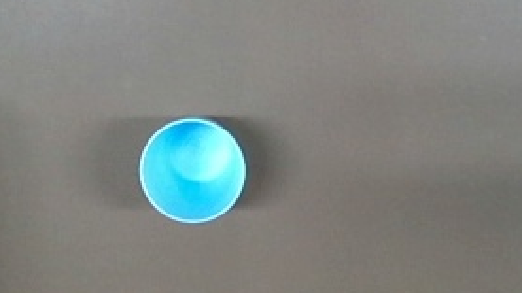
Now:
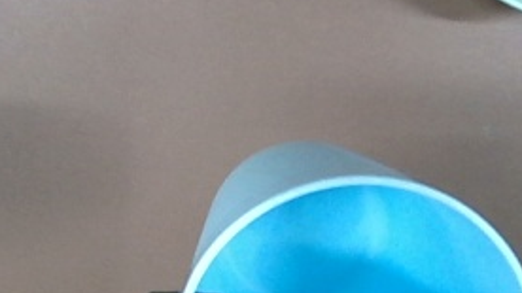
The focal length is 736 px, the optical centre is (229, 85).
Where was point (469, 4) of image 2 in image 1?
out of view
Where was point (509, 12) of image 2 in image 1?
out of view
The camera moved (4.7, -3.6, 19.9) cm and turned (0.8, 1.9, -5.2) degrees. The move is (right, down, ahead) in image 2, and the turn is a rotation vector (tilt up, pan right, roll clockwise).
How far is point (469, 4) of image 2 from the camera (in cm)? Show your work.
In image 1: out of view, so can't triangulate
Depth ≈ 40.5 cm
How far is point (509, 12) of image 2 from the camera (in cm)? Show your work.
In image 1: out of view, so can't triangulate
Depth ≈ 40.5 cm
